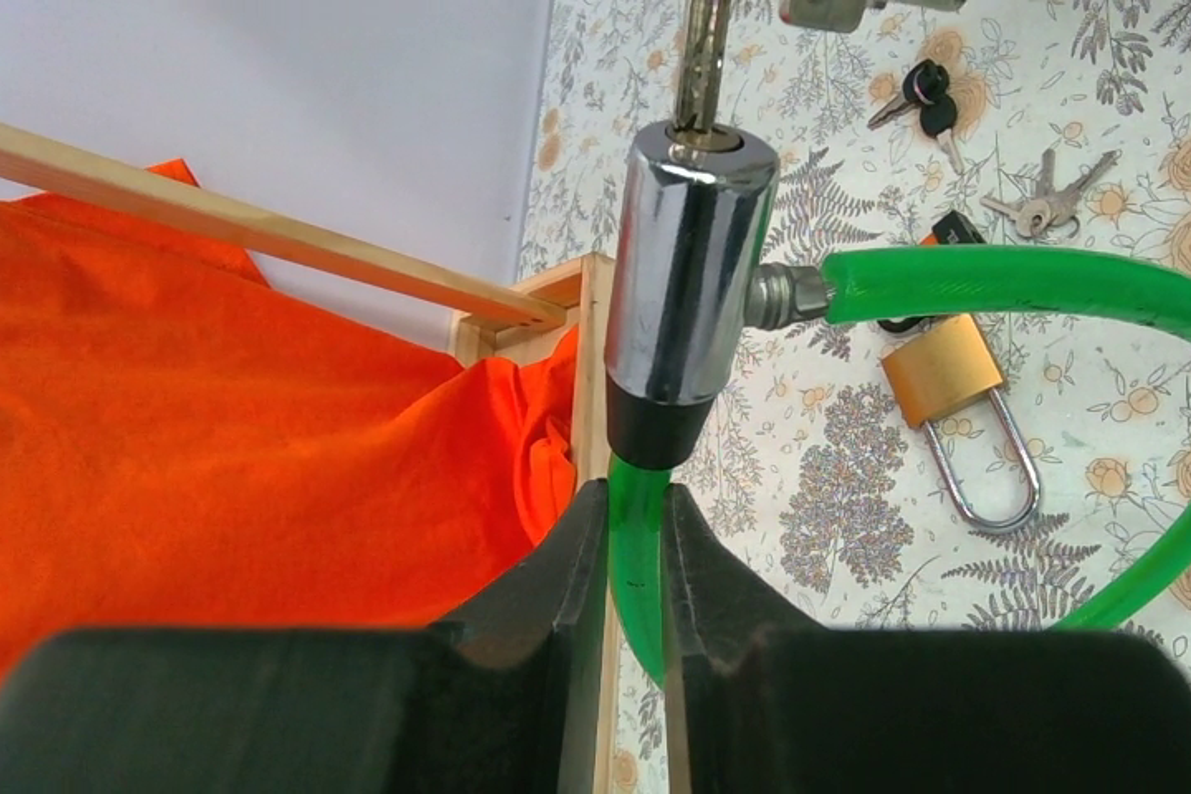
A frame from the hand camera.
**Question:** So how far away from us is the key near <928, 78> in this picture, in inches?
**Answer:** 16.8 in

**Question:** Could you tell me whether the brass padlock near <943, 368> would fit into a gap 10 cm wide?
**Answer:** yes

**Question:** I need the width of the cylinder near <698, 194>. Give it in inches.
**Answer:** 0.8 in

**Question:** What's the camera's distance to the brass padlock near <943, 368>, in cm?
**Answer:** 38.4 cm

